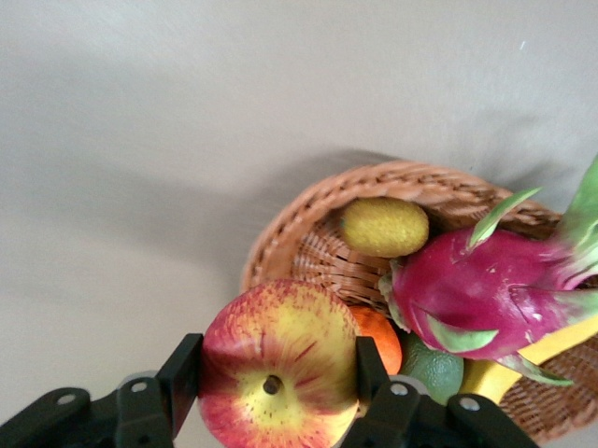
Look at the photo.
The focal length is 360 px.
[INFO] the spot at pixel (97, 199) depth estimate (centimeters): 34.0
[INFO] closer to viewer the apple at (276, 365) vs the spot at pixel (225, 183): apple at (276, 365)
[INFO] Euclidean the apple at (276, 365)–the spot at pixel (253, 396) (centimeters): 1.6
